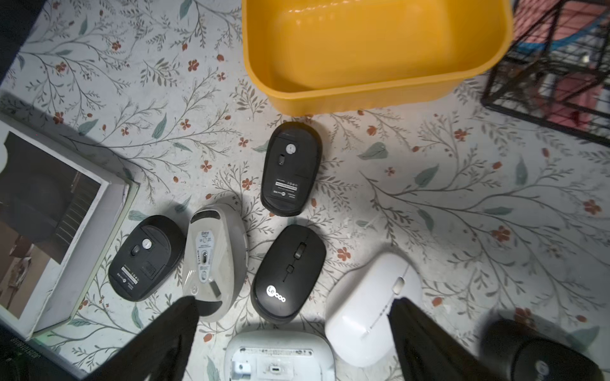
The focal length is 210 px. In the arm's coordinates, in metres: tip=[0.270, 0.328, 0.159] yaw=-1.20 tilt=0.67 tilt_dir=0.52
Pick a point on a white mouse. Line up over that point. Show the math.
White mouse: at (373, 310)
Going straight down, the gripper lands at: (311, 265)
Offset right in the image ≈ 0.060 m
Offset up in the image ≈ -0.037 m
Image right, in the arm's axes = (cos(yaw), sin(yaw)) = (cos(-1.20), sin(-1.20)) = (0.362, -0.932)
Image up, in the arm's axes = (-sin(yaw), cos(yaw)) = (0.932, 0.362)
Move = offset right · image right + offset up · image up = 0.060 · (0.362, -0.932) + (-0.037) · (0.932, 0.362) = (-0.013, -0.069) m
New position = tip + move = (0.270, 0.328) + (-0.013, -0.069) = (0.257, 0.259) m
Length of the move = √((-0.013)² + (-0.069)²) = 0.070 m
Already lined up (within 0.02 m)? 0.070 ≥ 0.02, so no
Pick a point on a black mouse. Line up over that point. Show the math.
Black mouse: at (289, 273)
Going straight down, the gripper lands at: (311, 265)
Offset right in the image ≈ -0.022 m
Offset up in the image ≈ -0.007 m
Image right, in the arm's axes = (cos(yaw), sin(yaw)) = (cos(-1.20), sin(-1.20)) = (0.362, -0.932)
Image up, in the arm's axes = (-sin(yaw), cos(yaw)) = (0.932, 0.362)
Move = offset right · image right + offset up · image up = -0.022 · (0.362, -0.932) + (-0.007) · (0.932, 0.362) = (-0.014, 0.018) m
New position = tip + move = (0.270, 0.328) + (-0.014, 0.018) = (0.256, 0.346) m
Length of the move = √((-0.014)² + 0.018²) = 0.023 m
Already lined up (within 0.02 m)? 0.023 ≥ 0.02, so no
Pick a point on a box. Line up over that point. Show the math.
Box: at (373, 49)
Going straight down, the gripper lands at: (311, 265)
Offset right in the image ≈ 0.080 m
Offset up in the image ≈ 0.238 m
Image right, in the arm's axes = (cos(yaw), sin(yaw)) = (cos(-1.20), sin(-1.20)) = (0.362, -0.932)
Image up, in the arm's axes = (-sin(yaw), cos(yaw)) = (0.932, 0.362)
Move = offset right · image right + offset up · image up = 0.080 · (0.362, -0.932) + 0.238 · (0.932, 0.362) = (0.251, 0.012) m
New position = tip + move = (0.270, 0.328) + (0.251, 0.012) = (0.521, 0.340) m
Length of the move = √(0.251² + 0.012²) = 0.251 m
Already lined up (within 0.02 m)? 0.251 ≥ 0.02, so no
